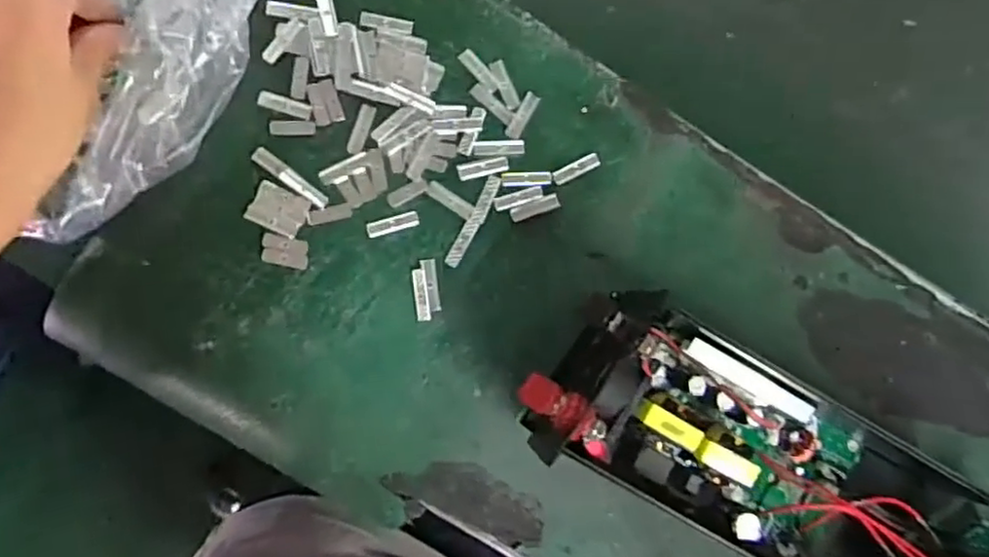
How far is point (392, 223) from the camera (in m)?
0.399
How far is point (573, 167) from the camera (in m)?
0.417
